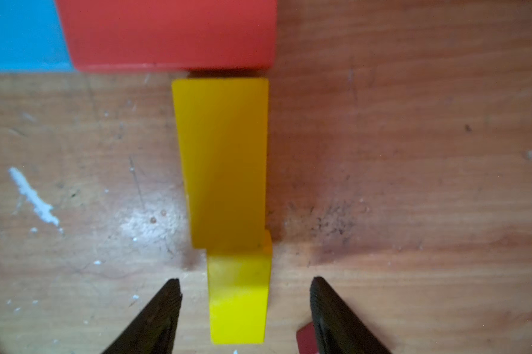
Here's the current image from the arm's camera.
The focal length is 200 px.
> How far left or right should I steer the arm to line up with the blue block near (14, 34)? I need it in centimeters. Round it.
Left: 7 cm.
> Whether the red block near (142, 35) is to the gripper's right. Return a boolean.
False
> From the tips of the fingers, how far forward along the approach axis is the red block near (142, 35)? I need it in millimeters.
Around 8 mm.
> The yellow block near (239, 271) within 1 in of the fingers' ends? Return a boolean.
True
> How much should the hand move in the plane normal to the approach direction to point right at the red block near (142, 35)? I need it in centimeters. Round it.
Left: 3 cm and up: 10 cm.
